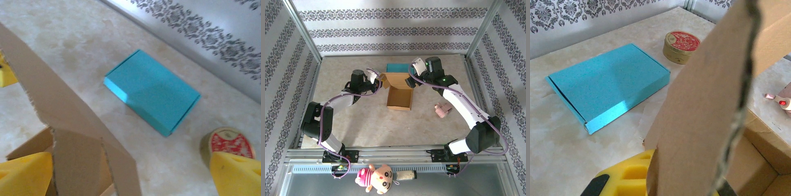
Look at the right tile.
Judging by eye, the round gold tin located at <681, 47> is 39.6 centimeters from the camera.
In this image, the point at <653, 46> is behind the point at <542, 94> by roughly 15.7 centimeters.
As the crow flies, the point at <542, 94> to the round gold tin located at <681, 47> is 31.5 centimeters.
The point at <688, 26> and the point at <670, 74> are 27.1 centimeters apart.
